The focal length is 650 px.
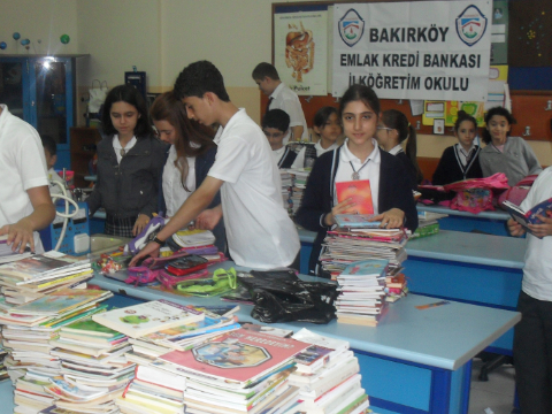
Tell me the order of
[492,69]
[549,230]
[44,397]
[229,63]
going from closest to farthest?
[44,397] → [549,230] → [492,69] → [229,63]

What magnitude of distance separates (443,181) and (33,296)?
4676 mm

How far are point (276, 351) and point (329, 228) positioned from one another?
150 centimetres

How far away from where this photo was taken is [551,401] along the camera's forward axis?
2.94 m

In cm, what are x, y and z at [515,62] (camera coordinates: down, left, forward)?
(-136, -225, 622)

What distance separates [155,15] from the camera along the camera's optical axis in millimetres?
8398

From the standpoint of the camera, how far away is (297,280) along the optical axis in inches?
99.1

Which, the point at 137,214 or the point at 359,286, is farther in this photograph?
the point at 137,214

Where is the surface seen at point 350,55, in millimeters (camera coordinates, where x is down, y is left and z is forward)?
(-1635, -801, 7099)

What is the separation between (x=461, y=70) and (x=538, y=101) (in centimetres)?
79

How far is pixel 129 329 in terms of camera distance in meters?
1.53

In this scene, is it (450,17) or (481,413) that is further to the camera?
(450,17)

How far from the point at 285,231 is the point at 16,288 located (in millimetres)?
1275

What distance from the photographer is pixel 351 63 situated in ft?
23.3

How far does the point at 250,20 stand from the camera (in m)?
7.75

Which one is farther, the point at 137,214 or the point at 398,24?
the point at 398,24

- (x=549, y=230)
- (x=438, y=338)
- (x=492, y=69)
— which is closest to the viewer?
(x=438, y=338)

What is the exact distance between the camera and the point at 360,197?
282 centimetres

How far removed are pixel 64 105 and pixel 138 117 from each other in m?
5.56

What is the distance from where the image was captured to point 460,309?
249 cm

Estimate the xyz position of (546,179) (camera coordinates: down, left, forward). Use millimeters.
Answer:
(-117, -1179, 2875)

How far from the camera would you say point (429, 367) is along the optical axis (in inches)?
81.7

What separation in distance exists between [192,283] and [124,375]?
1127mm
